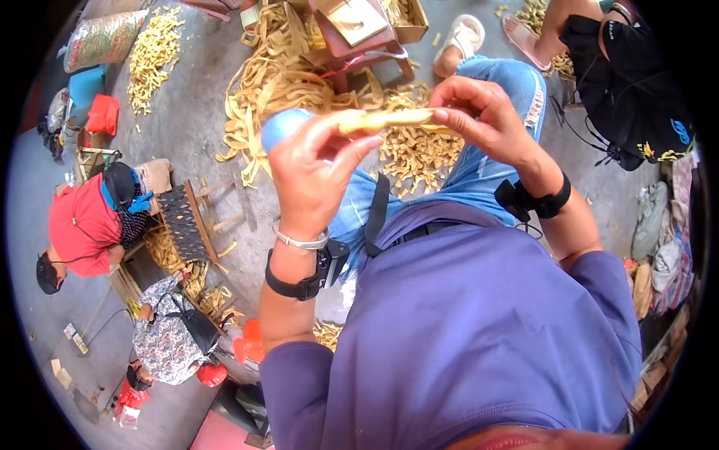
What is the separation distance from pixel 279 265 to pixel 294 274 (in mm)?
19

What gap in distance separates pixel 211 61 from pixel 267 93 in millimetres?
497

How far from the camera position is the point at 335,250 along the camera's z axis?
0.289 metres

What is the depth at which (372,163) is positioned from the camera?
79.4 centimetres

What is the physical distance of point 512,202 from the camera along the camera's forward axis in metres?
0.252

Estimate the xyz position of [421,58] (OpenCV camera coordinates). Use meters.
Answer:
(0.232, -0.577, 0.647)

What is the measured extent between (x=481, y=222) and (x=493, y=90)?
0.231 metres

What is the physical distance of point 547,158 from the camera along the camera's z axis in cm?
17.8

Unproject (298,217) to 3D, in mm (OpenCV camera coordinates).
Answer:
(-50, -3, 192)

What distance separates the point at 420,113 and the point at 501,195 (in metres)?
0.161

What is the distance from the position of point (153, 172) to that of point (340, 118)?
1.163m

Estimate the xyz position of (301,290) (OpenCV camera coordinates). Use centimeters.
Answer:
(-6.4, 8.0, 25.2)

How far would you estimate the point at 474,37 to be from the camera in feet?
1.556

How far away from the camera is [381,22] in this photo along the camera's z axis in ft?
0.891

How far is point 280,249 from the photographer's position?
0.219m

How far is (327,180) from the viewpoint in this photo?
0.183 meters

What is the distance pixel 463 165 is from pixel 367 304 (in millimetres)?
333

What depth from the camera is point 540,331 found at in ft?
0.427
